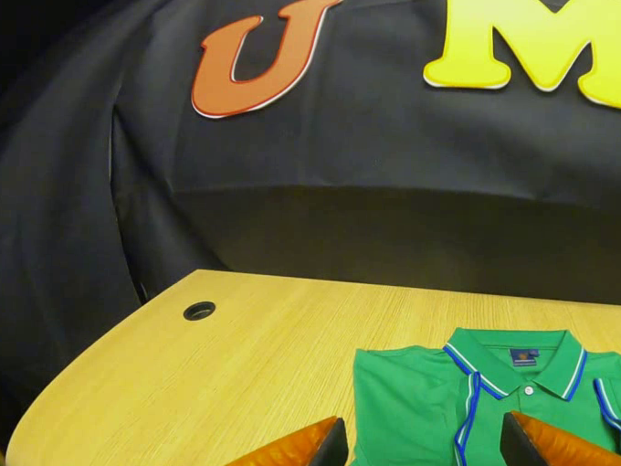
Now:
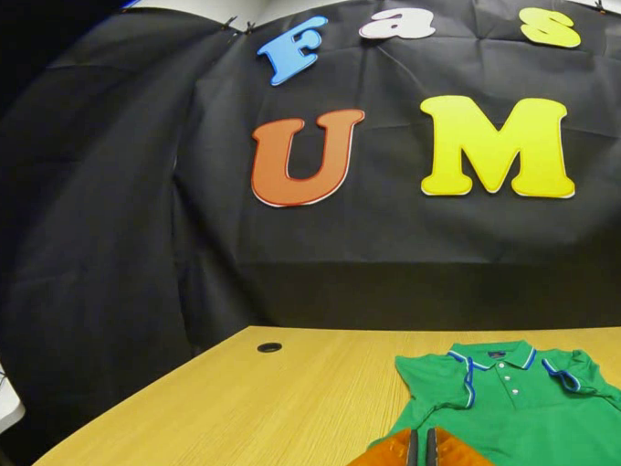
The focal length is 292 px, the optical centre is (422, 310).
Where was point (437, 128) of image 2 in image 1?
[453, 1]
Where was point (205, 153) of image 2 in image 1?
[148, 82]
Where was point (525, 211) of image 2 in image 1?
[599, 128]
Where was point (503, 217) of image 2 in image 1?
[562, 130]
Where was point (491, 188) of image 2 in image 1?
[544, 84]
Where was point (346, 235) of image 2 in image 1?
[299, 146]
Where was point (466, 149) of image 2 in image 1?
[501, 29]
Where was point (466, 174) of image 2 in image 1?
[500, 60]
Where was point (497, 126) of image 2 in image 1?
[552, 8]
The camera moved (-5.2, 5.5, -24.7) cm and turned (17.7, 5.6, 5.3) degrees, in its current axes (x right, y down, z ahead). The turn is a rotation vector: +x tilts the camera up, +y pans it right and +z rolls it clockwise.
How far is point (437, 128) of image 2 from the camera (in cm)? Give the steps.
In image 1: (453, 1)
Lens distortion: too large to triangulate
Depth ≈ 52.7 cm
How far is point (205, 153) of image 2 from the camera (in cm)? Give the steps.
In image 1: (148, 82)
Lens distortion: too large to triangulate
Depth ≈ 48.8 cm
